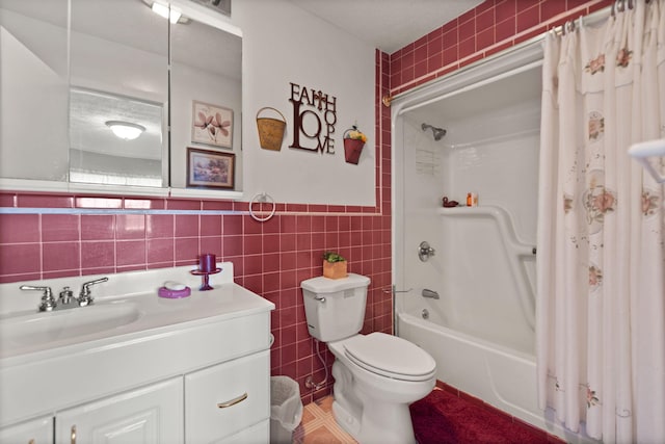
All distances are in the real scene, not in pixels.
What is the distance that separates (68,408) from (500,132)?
2.81m

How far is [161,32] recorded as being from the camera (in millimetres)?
1259

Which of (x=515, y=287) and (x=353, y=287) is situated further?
(x=515, y=287)

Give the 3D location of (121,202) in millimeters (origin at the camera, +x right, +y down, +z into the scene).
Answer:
(-859, -80, 1179)

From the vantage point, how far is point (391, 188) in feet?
7.22

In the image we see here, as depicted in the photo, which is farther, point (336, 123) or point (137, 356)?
point (336, 123)

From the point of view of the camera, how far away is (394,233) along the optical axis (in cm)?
220

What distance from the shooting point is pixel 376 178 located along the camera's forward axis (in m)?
2.12

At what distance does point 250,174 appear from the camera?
4.99 feet

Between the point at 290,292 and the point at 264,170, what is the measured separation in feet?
2.31

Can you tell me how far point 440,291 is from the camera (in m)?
2.46

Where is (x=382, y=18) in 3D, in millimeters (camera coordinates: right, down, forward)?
(314, -1270, 1810)

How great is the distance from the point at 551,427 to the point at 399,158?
1.77 metres

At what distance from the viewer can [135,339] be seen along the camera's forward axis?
83cm

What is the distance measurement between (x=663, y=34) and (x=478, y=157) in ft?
4.52

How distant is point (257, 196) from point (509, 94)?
1.85 meters

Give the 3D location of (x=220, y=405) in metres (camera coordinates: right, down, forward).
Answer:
(-0.38, 0.62, 0.98)

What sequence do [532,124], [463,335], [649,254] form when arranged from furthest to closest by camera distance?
[532,124]
[463,335]
[649,254]

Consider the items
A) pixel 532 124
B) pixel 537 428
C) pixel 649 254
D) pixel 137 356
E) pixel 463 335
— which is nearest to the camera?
pixel 137 356

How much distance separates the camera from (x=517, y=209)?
223 centimetres

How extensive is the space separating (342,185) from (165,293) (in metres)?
1.18

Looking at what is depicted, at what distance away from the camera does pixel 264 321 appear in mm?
1076
